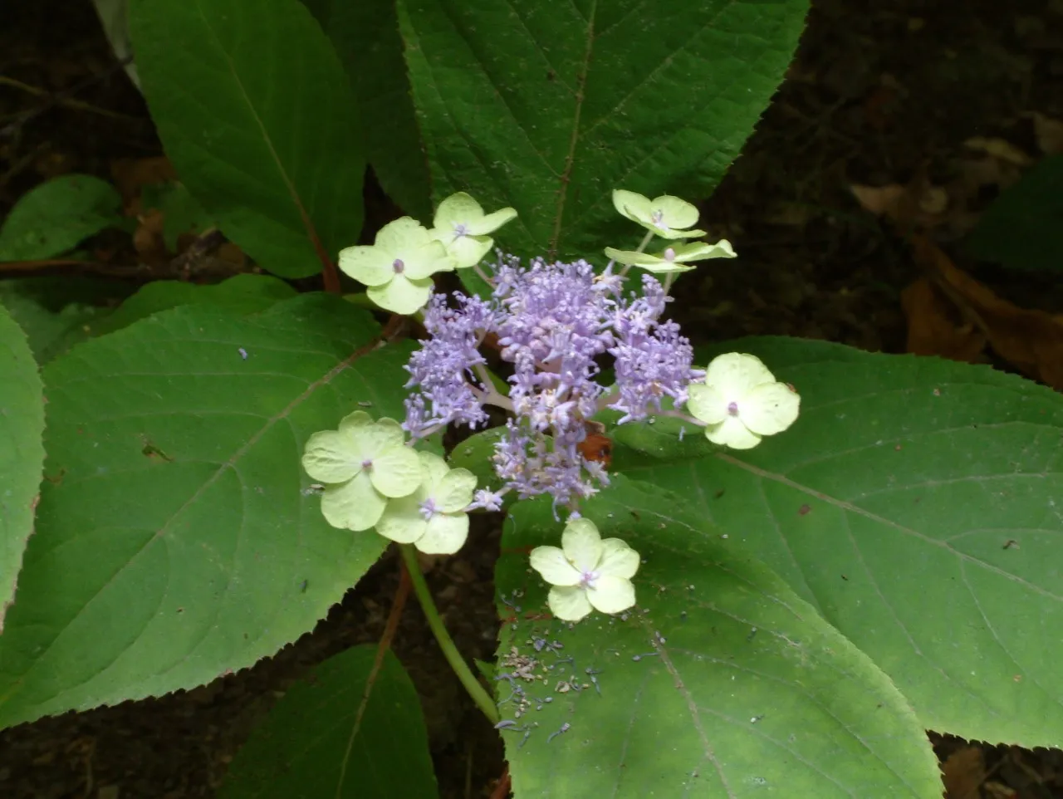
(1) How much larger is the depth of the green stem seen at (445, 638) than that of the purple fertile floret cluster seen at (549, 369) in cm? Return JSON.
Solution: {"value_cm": 8.1}
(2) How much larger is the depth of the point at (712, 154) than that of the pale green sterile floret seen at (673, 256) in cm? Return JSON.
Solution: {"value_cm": 4.4}
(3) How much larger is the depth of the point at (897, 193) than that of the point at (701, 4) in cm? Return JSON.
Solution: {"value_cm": 14.6}
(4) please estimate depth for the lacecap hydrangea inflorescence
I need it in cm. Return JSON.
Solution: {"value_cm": 27.9}
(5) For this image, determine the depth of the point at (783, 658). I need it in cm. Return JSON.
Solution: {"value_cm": 29.7}
